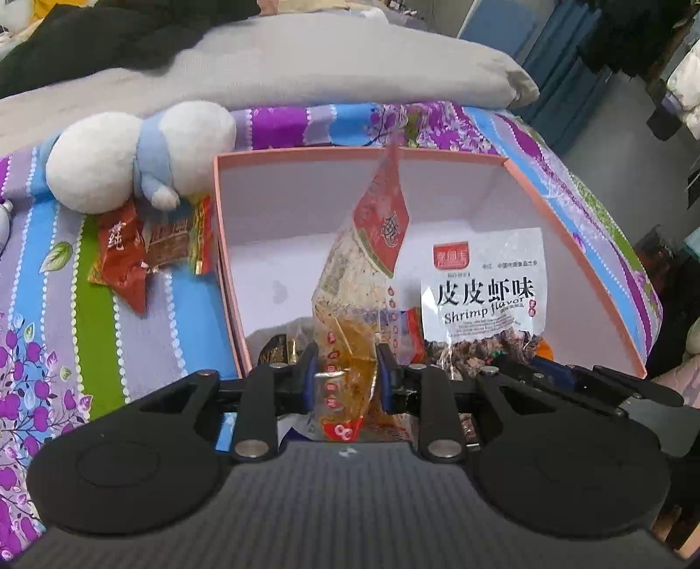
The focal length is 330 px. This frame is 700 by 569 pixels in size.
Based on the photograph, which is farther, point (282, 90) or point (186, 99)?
point (282, 90)

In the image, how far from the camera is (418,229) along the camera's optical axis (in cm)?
40.4

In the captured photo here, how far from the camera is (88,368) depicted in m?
0.215

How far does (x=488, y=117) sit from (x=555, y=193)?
10.08 inches

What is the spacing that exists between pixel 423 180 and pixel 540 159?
53.4 cm

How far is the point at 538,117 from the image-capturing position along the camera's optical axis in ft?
6.088

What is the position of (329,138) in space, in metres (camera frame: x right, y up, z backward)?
(-0.028, 0.194, -0.443)

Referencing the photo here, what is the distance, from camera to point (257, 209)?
0.290m

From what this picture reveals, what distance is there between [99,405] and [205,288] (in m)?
0.152

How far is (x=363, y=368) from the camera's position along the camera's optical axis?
0.136m

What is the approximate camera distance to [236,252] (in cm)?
32.3

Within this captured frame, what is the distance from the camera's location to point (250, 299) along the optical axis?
0.299 m

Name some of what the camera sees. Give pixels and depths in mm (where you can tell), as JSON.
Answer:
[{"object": "pink box", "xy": [350, 151], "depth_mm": 273}, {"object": "white-blue plush toy", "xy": [140, 153], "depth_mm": 261}, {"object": "shrimp bag", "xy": [486, 289]}, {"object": "grey duvet", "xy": [306, 66], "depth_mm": 470}, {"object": "red header", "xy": [372, 245]}]

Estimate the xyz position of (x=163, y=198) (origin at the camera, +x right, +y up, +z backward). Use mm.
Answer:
(-186, 76, -284)

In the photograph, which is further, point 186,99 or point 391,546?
point 186,99

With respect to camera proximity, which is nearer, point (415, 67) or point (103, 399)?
point (103, 399)

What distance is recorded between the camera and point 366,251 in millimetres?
155

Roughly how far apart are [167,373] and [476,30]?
1.951 metres
